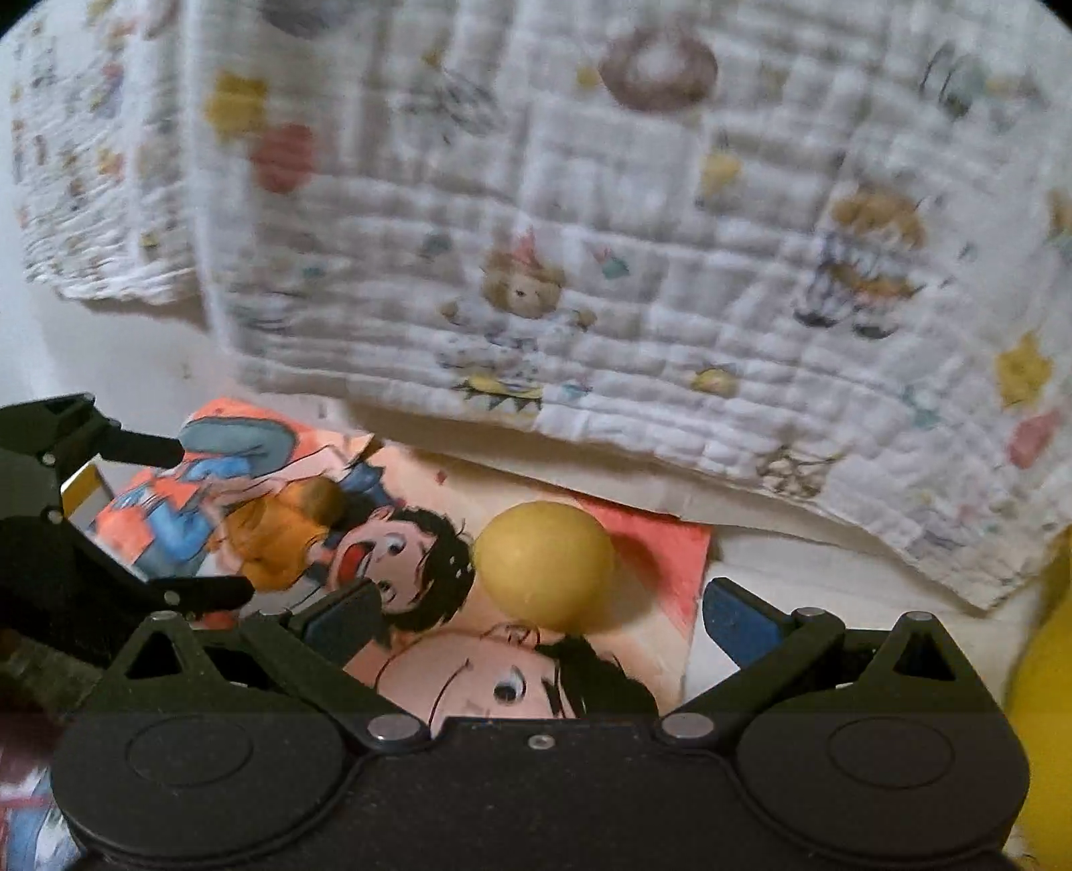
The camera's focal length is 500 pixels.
In image coordinates where x increases rightward, what sign, negative or positive, does the horizontal displacement from the small brownish fruit at 319,500 to the yellow fruit at 545,561 have?
positive

Which of the yellow fruit at 545,561 or the small brownish fruit at 319,500 does not have the other one to its right, from the camera's view?
the yellow fruit

